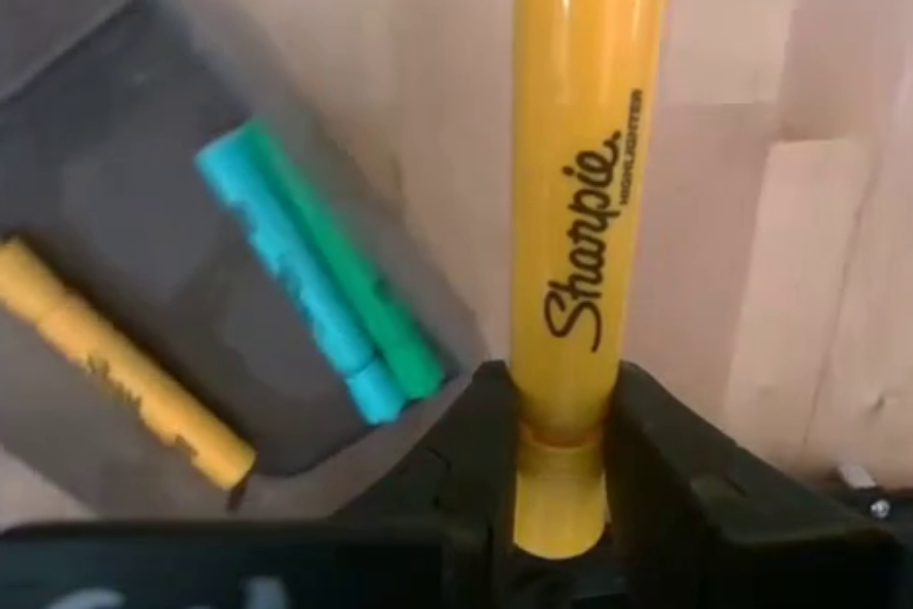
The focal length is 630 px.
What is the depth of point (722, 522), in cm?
5.9
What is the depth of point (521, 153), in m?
0.08
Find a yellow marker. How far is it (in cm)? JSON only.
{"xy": [10, 276], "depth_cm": 20.6}
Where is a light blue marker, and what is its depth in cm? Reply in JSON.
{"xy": [233, 172], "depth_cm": 20.0}
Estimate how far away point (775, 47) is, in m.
0.23
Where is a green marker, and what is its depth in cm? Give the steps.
Position in the image: (389, 321)
Edges: (256, 119), (432, 393)
Size in pixels = √((432 − 256)² + (393 − 119)²) = 326 px
Real size ≈ 11.5 cm
Depth = focal length × real size / size in pixels = 630 × 11.5 / 326 = 22.2 cm
